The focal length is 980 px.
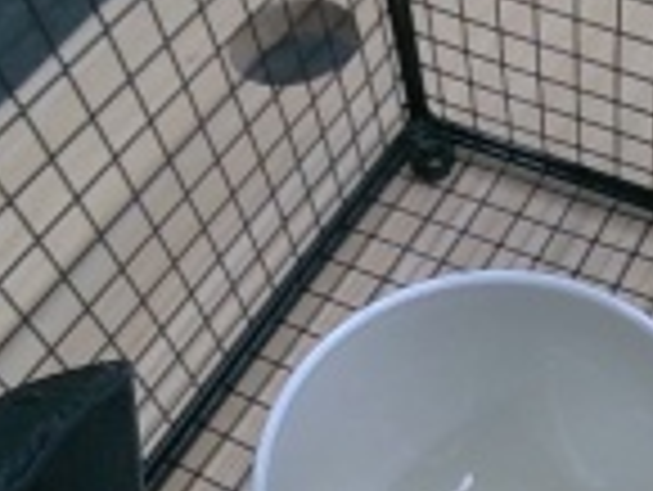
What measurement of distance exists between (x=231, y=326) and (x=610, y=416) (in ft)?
0.49

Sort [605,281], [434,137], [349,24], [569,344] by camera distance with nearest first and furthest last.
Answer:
[569,344] → [605,281] → [434,137] → [349,24]

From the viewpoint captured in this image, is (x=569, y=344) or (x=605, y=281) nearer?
(x=569, y=344)

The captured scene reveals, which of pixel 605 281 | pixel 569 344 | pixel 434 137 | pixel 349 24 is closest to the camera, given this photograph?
pixel 569 344

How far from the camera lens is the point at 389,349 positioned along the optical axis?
0.17 metres

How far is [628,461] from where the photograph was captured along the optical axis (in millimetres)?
184

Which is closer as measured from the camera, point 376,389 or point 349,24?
point 376,389

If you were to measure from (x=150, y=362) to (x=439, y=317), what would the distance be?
0.511 ft

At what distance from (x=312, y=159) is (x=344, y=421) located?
183mm

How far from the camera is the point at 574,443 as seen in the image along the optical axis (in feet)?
0.65

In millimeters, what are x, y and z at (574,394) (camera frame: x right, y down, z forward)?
(47, 28, 180)

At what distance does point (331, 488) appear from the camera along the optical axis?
0.572ft

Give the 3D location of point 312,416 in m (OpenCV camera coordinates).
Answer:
(-0.002, 0.028, 0.162)

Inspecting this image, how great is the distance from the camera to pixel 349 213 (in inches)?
12.63

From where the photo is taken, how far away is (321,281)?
0.31 m

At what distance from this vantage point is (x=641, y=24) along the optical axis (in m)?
0.36

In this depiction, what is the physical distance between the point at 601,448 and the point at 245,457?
12.0 cm

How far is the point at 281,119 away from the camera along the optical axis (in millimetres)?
359

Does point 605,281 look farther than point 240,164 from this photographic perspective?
No

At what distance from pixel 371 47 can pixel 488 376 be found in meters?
0.22

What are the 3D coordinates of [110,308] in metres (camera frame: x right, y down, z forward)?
(-0.067, 0.021, 0.322)

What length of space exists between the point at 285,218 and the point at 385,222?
0.130 ft

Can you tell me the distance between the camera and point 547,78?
34.9 centimetres
